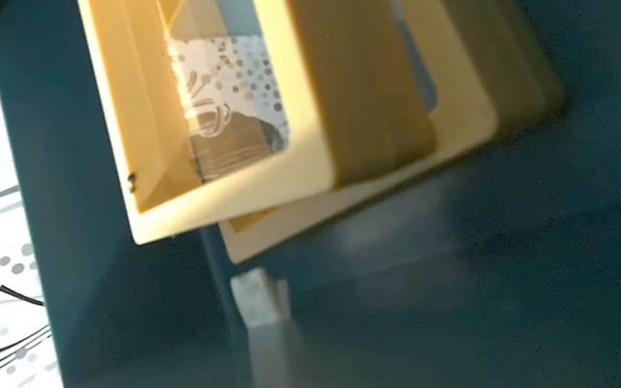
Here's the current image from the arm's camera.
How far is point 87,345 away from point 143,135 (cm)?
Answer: Roughly 6.8 centimetres.
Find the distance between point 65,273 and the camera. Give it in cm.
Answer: Roughly 16.0 centimetres.
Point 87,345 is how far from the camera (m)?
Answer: Roughly 0.159 metres.
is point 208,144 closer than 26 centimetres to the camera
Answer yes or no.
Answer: Yes.
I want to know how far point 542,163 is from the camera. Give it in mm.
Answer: Roughly 92 millimetres.
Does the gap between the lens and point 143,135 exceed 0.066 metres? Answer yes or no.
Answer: Yes.
